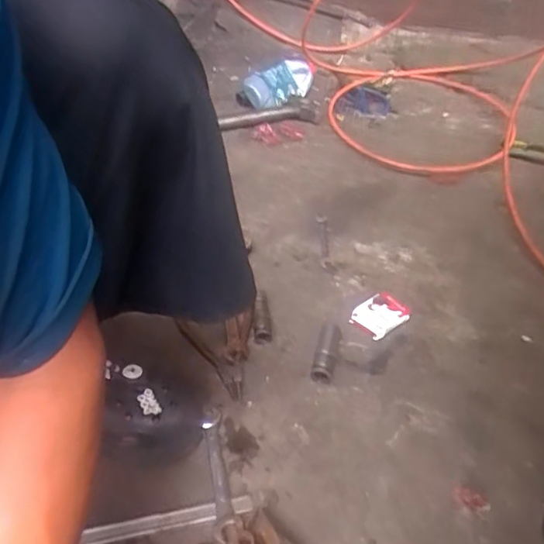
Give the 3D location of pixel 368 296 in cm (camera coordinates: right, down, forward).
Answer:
(13.4, 3.4, 75.4)

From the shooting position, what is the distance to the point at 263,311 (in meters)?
0.71

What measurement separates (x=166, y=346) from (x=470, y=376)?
374 mm

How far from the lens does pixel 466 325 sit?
0.73m

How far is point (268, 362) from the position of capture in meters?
0.67

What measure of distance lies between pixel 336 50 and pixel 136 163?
1226 mm

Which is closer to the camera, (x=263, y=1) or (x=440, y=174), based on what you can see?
(x=440, y=174)

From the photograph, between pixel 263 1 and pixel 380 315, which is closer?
pixel 380 315

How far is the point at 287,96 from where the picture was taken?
1.18 meters

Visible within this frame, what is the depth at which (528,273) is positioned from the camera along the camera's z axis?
790mm

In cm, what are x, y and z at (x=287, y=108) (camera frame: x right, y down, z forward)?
(3.3, -33.6, 112.2)

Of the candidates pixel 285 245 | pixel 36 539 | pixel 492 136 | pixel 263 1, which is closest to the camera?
pixel 36 539

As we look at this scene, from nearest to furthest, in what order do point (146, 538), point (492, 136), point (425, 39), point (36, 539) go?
point (36, 539) → point (146, 538) → point (492, 136) → point (425, 39)

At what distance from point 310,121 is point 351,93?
219 mm

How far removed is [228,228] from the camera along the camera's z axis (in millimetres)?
361

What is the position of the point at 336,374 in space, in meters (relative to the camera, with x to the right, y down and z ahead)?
(0.078, 0.123, 0.653)

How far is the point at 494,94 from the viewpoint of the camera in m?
1.19

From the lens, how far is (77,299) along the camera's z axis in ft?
0.93

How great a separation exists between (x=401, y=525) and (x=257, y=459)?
0.15 meters

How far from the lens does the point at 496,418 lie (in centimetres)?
62.4

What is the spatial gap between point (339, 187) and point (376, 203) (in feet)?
0.24

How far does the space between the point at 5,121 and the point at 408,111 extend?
3.477 feet

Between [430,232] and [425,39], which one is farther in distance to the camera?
[425,39]
